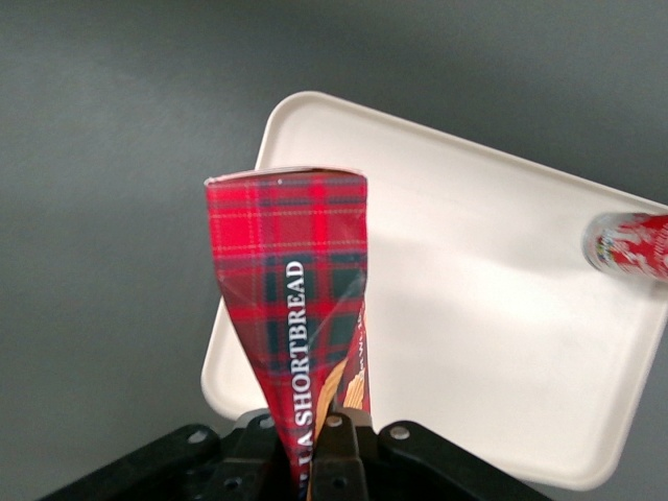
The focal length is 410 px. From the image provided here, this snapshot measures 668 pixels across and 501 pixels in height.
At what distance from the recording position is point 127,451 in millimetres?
333

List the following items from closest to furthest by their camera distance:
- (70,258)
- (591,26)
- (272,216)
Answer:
(272,216) → (70,258) → (591,26)

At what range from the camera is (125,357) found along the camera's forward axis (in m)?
0.325

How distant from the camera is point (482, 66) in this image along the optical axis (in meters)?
0.329

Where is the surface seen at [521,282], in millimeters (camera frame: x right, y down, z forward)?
(161, 23, 352)

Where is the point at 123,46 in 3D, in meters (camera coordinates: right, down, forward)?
(-0.159, -0.157, 0.301)

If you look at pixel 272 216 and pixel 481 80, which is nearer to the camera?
pixel 272 216

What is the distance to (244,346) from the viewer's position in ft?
0.329

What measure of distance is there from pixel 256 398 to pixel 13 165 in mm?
258

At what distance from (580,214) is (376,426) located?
25.7cm

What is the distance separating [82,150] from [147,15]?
11.3 cm

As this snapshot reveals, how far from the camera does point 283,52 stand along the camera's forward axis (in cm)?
31.3

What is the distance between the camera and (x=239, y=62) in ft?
1.018

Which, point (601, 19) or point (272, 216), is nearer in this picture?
point (272, 216)

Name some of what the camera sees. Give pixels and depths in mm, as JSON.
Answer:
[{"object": "cream-white tray", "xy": [491, 313], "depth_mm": 352}, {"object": "red cookie box", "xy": [296, 303], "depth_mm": 98}]

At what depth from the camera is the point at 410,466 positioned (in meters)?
0.098

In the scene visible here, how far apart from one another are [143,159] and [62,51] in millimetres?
94

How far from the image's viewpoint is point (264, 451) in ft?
0.331
